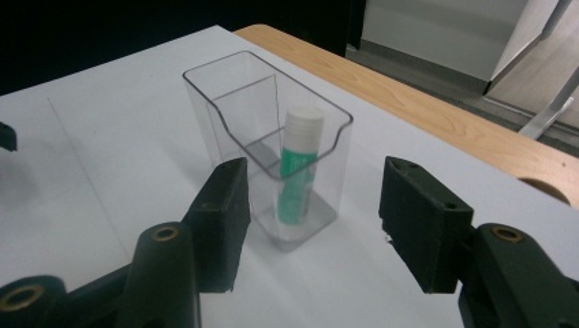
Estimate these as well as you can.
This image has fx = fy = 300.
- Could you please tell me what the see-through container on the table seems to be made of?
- It seems to be made of clear plastic.
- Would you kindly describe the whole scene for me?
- A see-through divided container stands on a white surface, with a green tube with a white cap upright inside it. Two black gripper fingers reach in from the bottom of the view, one on each side. Behind them are a strip of wooden table edge, a dark area at the upper left and a pale wall and floor at the upper right.
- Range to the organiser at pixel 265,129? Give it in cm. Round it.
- 26 cm or so.
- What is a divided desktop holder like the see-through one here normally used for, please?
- Keeping pens and stationery tidy.
